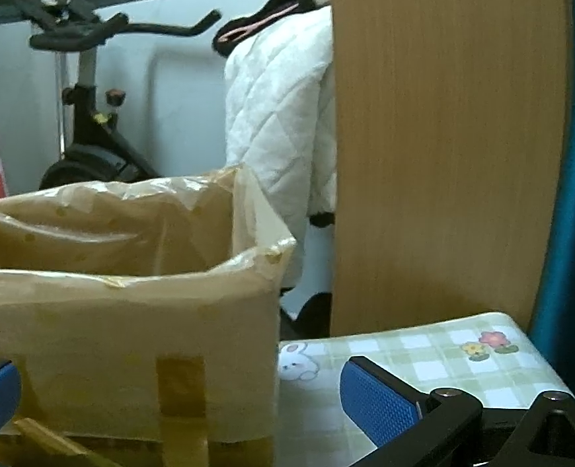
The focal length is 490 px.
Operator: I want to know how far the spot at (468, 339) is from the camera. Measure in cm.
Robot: I'd say 63.3 centimeters.
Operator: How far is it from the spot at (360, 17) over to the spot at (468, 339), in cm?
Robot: I get 46.5 centimeters.
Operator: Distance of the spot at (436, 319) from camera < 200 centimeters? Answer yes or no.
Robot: Yes.
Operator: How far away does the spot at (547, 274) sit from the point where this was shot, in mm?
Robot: Looks like 655 millimeters.
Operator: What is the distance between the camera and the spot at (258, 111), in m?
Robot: Roughly 0.931 meters from the viewpoint.
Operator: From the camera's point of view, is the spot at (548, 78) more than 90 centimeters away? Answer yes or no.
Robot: No.
